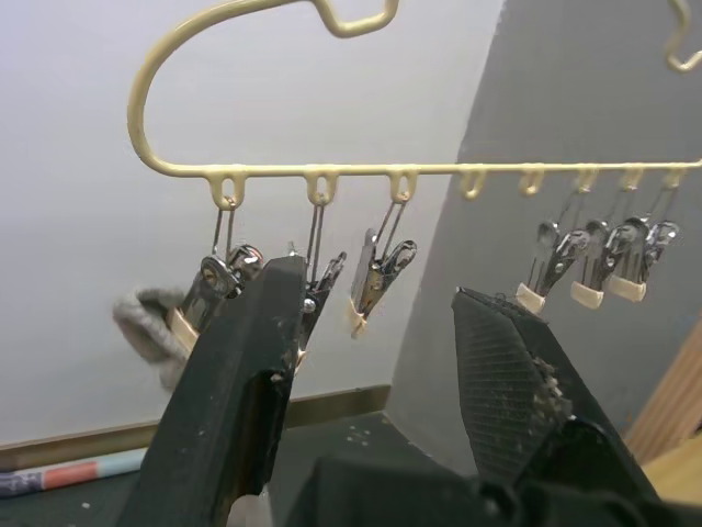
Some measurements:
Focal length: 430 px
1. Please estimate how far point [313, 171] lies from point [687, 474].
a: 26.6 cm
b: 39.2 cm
b
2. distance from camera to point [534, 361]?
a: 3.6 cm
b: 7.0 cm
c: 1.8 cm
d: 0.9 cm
b
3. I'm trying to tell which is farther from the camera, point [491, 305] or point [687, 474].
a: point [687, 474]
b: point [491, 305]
a
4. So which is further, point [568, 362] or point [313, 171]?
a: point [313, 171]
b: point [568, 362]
a
